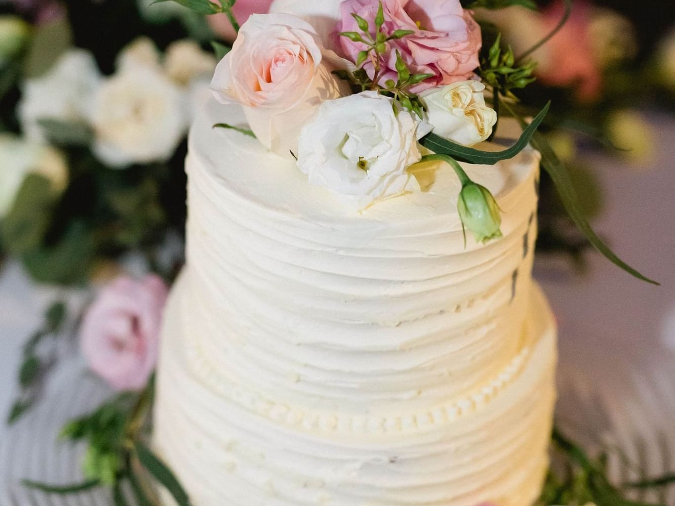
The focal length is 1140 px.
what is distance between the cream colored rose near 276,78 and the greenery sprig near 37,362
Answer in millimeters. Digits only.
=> 334
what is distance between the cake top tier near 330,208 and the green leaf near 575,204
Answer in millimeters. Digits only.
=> 107
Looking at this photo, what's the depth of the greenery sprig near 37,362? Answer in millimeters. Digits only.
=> 712
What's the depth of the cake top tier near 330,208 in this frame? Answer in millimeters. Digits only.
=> 476
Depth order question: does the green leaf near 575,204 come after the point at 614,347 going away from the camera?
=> no
